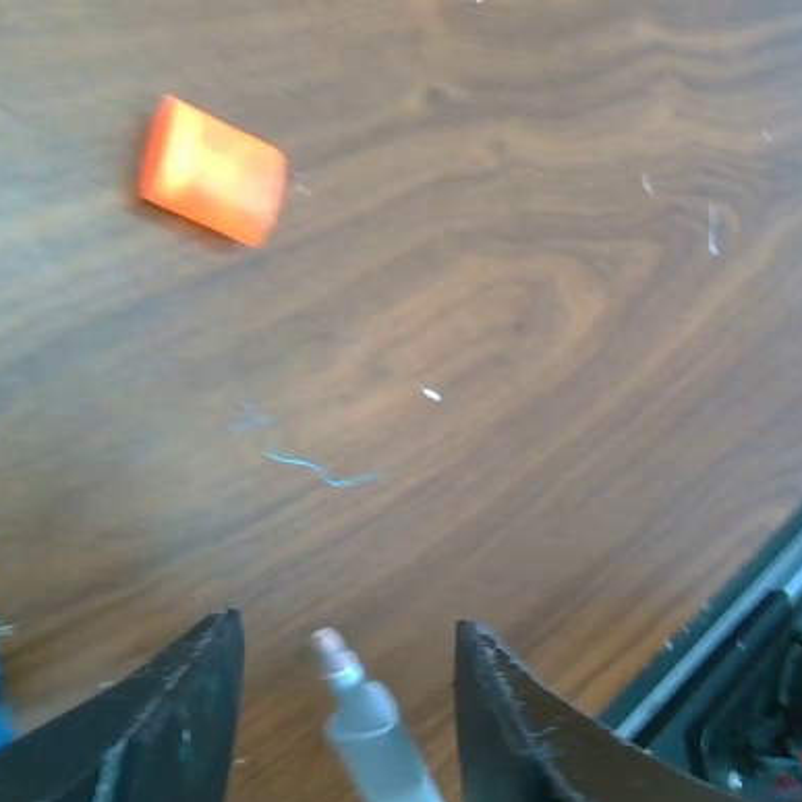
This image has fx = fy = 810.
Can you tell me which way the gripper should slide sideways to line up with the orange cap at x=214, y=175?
left
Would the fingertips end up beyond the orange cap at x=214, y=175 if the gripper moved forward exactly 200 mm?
yes
